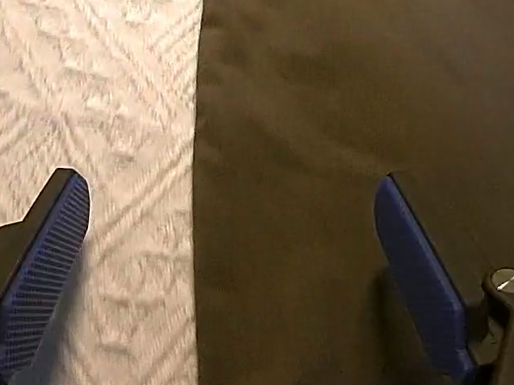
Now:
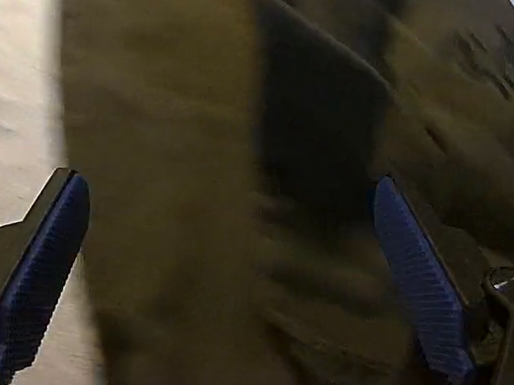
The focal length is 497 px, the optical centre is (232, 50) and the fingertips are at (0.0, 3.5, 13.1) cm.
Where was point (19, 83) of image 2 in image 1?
[144, 94]
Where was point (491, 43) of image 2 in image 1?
out of view
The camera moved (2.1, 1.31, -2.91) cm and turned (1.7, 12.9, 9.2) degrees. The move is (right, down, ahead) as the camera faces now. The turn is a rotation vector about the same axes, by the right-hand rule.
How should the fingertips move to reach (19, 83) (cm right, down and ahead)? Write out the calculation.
In image 1: (144, 94)
Lens distortion: large, but it has little effect on this depth
Without the rotation = (144, 94) rotated by (-1.7, -12.9, -9.2) degrees = (32, 136)
Shift in y = 136 - 83 = 53 px
Pixels from centre = 136 - 50 = 86 px
Depth = (focal length · move down - pixels from centre · move ahead) / shift = (497 · 1.31 - 86 · (-2.91)) / 53 = (651.07 - (-250.26)) / 53 = 901.33 / 53 = 17.0 cm
Right of the camera ≈ -7.8 cm
Down from the camera ≈ 1.2 cm
From the fingertips = (right, down, depth) - fingertips = (-7.8, 1.2, 17.0) - (0.0, 3.5, 13.1) = (-7.8, -2.3, 3.9) cm
Is that point where the fingertips would close? no
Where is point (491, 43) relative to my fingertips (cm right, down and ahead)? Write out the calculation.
In image 1: out of view, so can't triangulate
Depth by eye ≈ 25.2 cm
Right of the camera ≈ 14.5 cm
Down from the camera ≈ -0.4 cm
From the fingertips = (right, down, depth) - fingertips = (14.5, -0.4, 25.2) - (0.0, 3.5, 13.1) = (14.5, -3.9, 12.1) cm
Is that point where the fingertips would close? no
